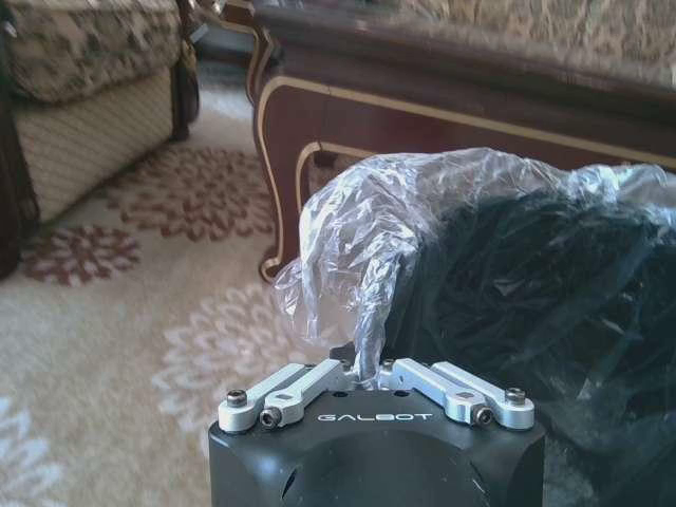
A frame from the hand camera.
Input: Please identify which of the spot at pixel (163, 147) and the spot at pixel (3, 161) is nearest the camera. Reply in plain English.
Output: The spot at pixel (3, 161) is nearer the lens.
Input: Please identify which of the spot at pixel (190, 444) and the spot at pixel (382, 147) is nearest the camera. Reply in plain English.
Output: The spot at pixel (190, 444) is nearer the lens.
Input: what is distance of the spot at pixel (195, 427) to the camera
(in millimeters) Reply in plain English.
Output: Roughly 580 millimetres from the viewpoint.
Input: Could you estimate how far the spot at pixel (141, 390) is from the camera in millimeters? Reply in plain English.
Output: Looks like 610 millimetres.
Input: Depth to the spot at pixel (488, 60), please. (in millimeters) Reply in plain English.
Output: The depth is 577 millimetres.
Input: How far off is the spot at pixel (488, 60) from the spot at pixel (195, 427) in millimeters? Reply in plain English.
Output: Best guess: 657 millimetres.
